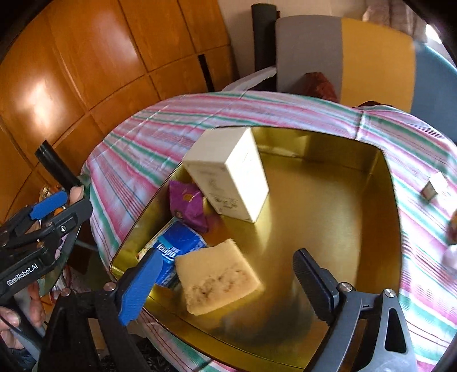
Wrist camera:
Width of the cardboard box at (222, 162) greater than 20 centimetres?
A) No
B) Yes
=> A
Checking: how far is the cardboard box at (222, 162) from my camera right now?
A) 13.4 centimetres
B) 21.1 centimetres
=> A
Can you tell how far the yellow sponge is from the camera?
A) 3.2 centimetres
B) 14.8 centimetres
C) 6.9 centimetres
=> B
